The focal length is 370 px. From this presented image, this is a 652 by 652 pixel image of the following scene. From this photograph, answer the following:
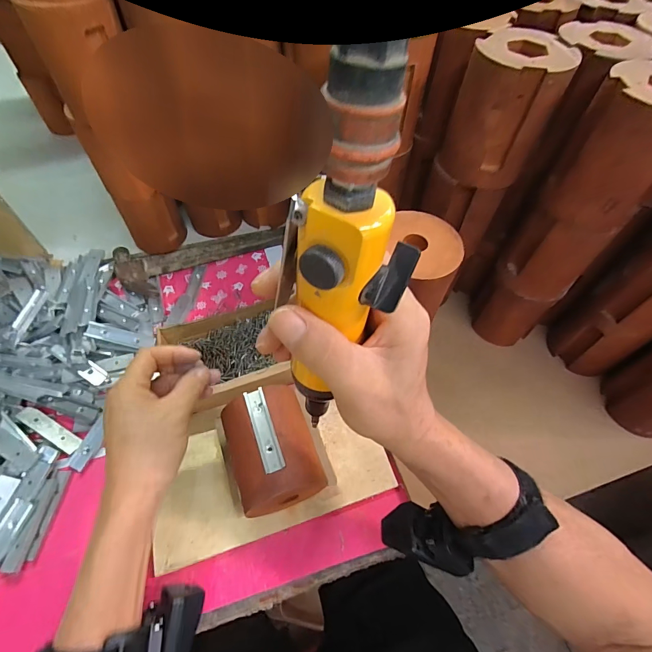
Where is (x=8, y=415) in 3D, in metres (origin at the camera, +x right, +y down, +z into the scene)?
(-0.346, 0.098, 0.400)

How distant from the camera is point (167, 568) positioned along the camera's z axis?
33.8cm

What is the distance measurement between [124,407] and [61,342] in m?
0.24

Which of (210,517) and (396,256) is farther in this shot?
(210,517)

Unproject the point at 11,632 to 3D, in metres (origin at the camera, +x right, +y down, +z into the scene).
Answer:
(-0.275, 0.268, 0.321)

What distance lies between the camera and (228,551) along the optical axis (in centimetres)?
35.7

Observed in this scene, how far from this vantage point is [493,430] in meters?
0.42

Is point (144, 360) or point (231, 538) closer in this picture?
point (144, 360)

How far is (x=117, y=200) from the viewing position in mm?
479

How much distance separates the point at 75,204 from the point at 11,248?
0.15m

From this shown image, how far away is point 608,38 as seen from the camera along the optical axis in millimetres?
307

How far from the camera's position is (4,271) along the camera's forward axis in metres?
0.49

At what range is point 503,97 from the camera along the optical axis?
28.3cm

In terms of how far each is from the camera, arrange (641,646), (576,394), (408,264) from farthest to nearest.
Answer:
(576,394), (641,646), (408,264)

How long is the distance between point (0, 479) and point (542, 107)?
1.923 feet

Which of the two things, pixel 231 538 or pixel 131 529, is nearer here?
pixel 131 529

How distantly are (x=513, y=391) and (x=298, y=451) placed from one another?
0.28m

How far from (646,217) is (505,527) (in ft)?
1.04

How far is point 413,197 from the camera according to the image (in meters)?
0.44

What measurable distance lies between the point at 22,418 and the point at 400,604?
0.50 meters

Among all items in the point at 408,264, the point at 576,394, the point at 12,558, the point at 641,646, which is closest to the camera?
the point at 408,264

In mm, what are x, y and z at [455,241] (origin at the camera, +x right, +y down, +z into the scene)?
(109, -71, 308)

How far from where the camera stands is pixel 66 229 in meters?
0.57
